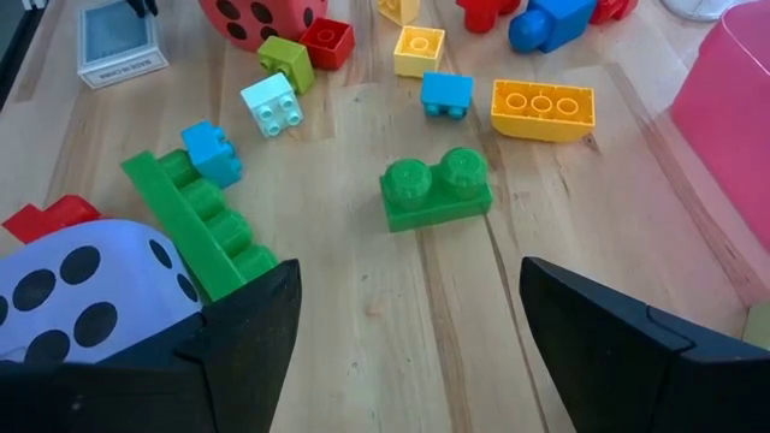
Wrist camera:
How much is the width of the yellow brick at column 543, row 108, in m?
0.037m.
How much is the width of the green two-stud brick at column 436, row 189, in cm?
3.6cm.
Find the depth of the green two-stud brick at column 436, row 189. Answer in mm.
226mm.
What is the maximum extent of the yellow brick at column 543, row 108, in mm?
65mm.
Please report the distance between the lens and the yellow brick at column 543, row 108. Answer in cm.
25.4cm.
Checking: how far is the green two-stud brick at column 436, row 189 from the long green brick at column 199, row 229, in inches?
5.4in.
